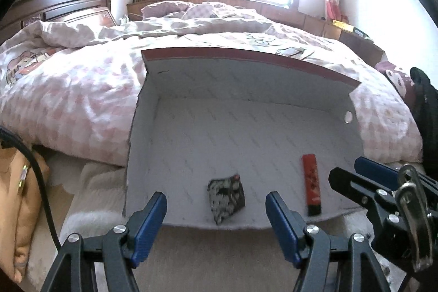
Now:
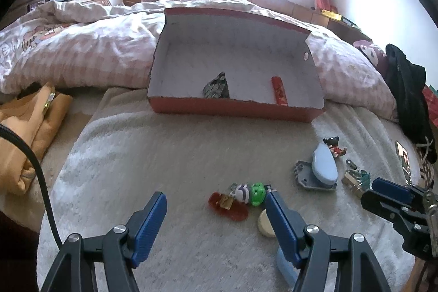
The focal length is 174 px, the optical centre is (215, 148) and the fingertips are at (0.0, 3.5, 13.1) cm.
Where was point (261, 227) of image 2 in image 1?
out of view
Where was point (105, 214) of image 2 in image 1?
out of view
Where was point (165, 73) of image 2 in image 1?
[153, 153]
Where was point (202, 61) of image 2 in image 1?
[207, 130]
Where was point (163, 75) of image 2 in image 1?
[150, 156]
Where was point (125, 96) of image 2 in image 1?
[107, 178]
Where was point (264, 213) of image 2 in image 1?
out of view
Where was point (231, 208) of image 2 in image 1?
out of view
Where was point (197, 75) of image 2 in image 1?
[200, 157]
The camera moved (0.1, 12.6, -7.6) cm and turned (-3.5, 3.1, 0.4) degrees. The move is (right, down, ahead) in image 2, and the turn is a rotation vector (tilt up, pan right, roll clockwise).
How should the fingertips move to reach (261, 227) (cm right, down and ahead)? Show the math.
Same point in image 1: out of view, so can't triangulate
Estimated depth ≈ 14.9 cm
Right of the camera ≈ 4.3 cm
Down from the camera ≈ 7.5 cm
From the fingertips = (right, down, depth) - fingertips = (4.3, 7.5, 14.9) - (0.0, 3.5, 13.1) = (4.3, 4.0, 1.8) cm
Between the fingers? no
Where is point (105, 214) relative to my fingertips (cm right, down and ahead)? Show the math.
Same point in image 1: out of view, so can't triangulate
Estimated depth ≈ 14.9 cm
Right of the camera ≈ -11.7 cm
Down from the camera ≈ 7.0 cm
From the fingertips = (right, down, depth) - fingertips = (-11.7, 7.0, 14.9) - (0.0, 3.5, 13.1) = (-11.7, 3.5, 1.8) cm
Between the fingers? no
